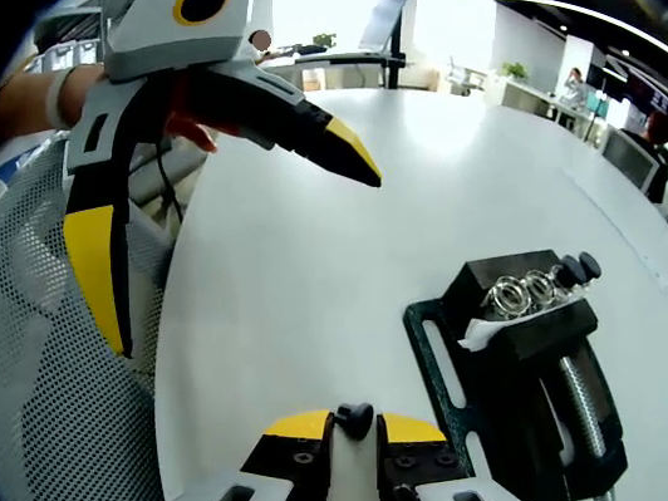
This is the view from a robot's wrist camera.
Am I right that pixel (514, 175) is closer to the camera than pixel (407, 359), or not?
No
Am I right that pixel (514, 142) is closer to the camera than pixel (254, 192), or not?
No
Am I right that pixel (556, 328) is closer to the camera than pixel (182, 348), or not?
Yes
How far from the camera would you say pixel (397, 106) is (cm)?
The distance from the camera to pixel (397, 106) is 49.9 centimeters.
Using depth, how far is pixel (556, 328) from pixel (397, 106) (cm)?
The distance separating pixel (556, 328) and pixel (397, 106) is roughly 53.2 centimeters.
